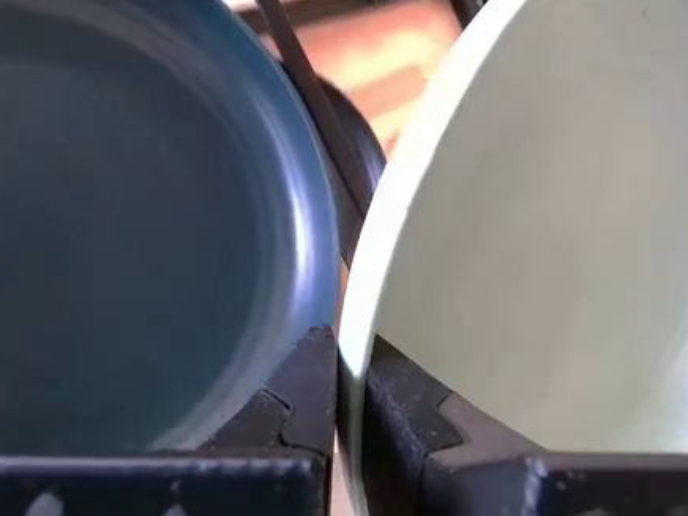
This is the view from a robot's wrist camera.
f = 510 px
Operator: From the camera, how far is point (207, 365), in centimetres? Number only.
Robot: 18.5
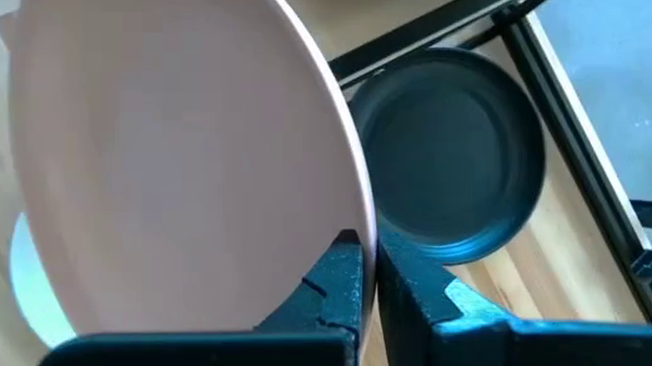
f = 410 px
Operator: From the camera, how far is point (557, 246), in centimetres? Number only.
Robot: 40.5
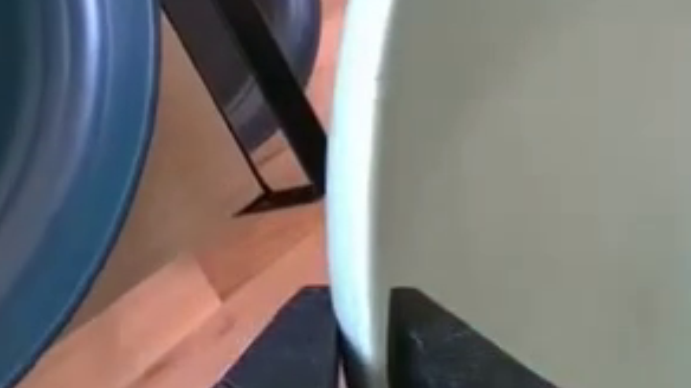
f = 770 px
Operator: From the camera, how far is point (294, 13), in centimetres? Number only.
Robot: 39.8
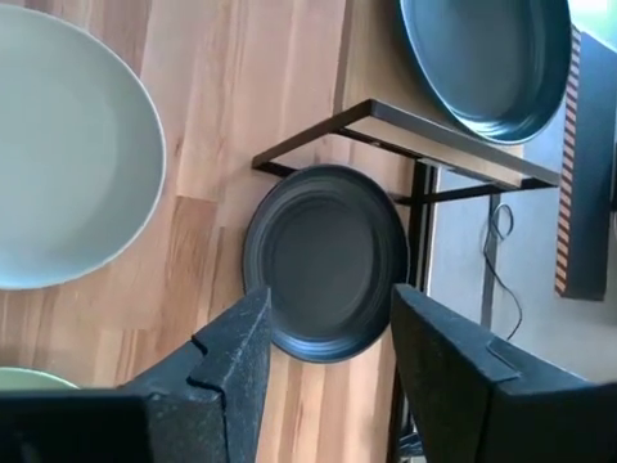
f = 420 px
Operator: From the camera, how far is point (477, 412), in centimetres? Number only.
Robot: 6.7
